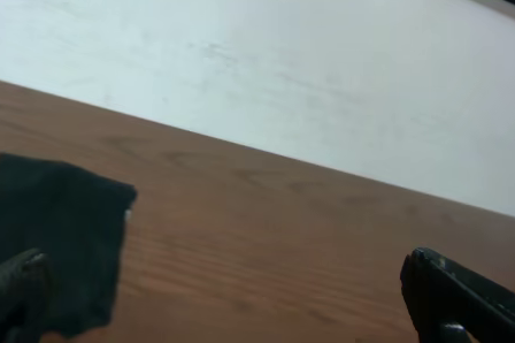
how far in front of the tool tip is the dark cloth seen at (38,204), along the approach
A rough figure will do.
21 centimeters

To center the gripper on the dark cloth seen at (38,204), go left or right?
left

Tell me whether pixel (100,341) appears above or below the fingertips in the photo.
below

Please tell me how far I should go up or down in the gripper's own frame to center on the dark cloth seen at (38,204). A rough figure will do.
down: 13 centimeters

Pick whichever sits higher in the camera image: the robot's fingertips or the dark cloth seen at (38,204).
the dark cloth seen at (38,204)

